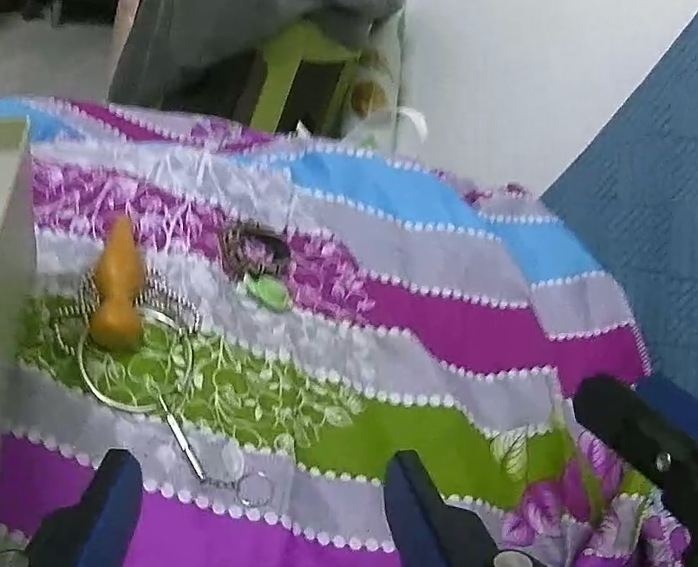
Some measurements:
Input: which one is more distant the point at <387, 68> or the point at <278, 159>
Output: the point at <387, 68>
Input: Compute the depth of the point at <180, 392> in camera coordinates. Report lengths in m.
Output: 0.272 metres
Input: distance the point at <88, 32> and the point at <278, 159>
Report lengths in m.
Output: 1.313 metres
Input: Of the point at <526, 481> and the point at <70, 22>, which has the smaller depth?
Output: the point at <526, 481>
